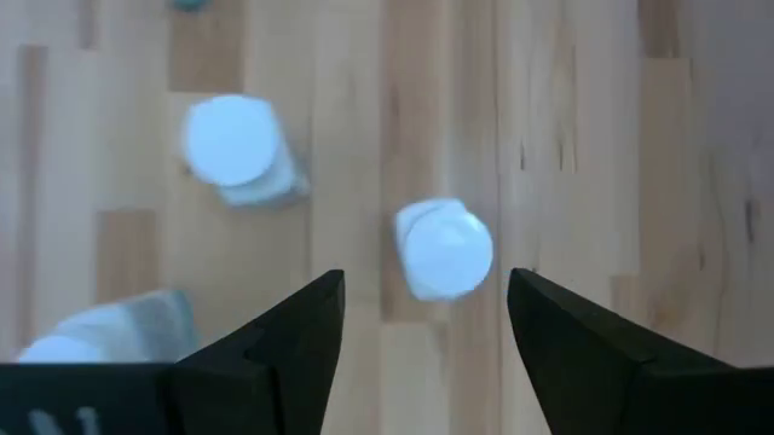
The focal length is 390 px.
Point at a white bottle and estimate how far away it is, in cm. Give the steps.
Position in the image: (442, 235)
Edge pixels: (400, 260), (490, 236)
Size in the image = sqrt((490 - 400)^2 + (260 - 236)^2) = 93 px
Actual size: about 4.1 cm
Depth = focal length * actual size / size in the image = 390 * 4.1 / 93 = 17.2 cm
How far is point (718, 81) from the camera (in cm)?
26.8
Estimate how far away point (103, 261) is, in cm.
24.3
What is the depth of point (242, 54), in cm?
25.0
